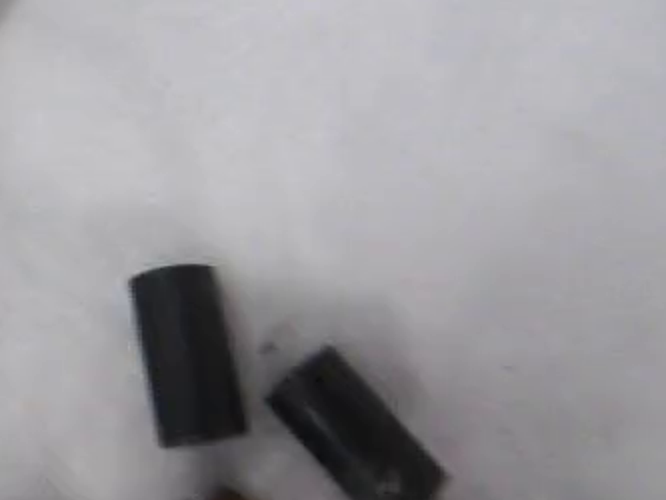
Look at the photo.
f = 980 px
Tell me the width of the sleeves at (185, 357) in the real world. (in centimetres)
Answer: About 2.0 cm
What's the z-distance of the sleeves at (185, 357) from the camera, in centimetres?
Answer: About 20.7 cm
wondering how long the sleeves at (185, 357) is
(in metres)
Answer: About 0.038 m
